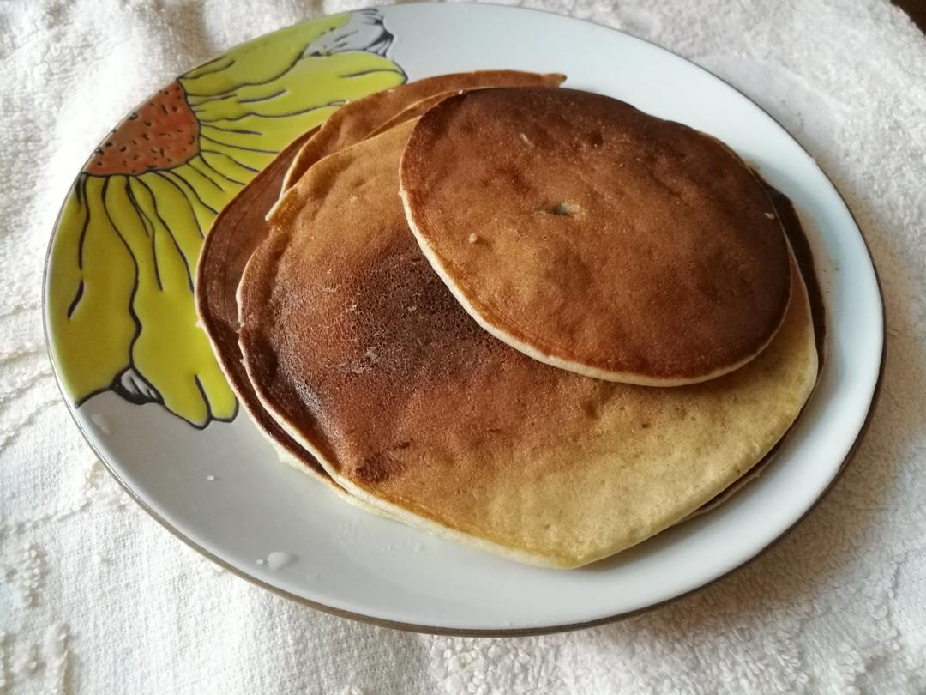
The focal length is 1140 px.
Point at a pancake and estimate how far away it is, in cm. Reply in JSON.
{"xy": [479, 390], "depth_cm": 32.5}
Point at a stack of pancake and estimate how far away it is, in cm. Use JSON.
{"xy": [516, 312], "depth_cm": 32.3}
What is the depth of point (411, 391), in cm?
32.5
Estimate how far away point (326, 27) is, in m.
0.441
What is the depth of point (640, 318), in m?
0.325
